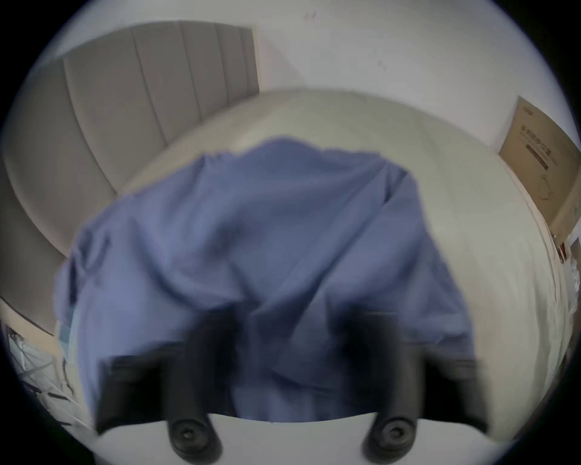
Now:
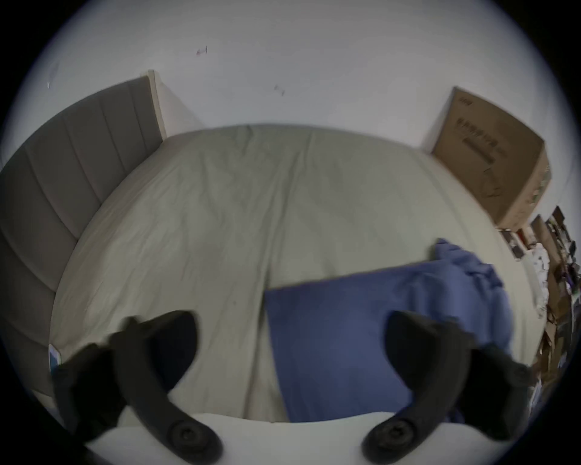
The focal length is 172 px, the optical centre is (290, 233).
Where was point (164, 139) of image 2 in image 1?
[260, 91]
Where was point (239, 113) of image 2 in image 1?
[343, 80]
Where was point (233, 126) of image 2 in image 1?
[338, 90]
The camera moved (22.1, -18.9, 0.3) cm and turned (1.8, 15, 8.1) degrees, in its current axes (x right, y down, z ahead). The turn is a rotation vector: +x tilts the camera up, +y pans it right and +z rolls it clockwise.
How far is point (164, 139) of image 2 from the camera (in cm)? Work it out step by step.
Match in image 1: (260, 91)
Lens distortion: too large to triangulate
Estimated depth ≈ 62.5 cm
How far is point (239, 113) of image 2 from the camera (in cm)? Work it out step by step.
Match in image 1: (343, 80)
Lens distortion: too large to triangulate
Estimated depth ≈ 63.7 cm
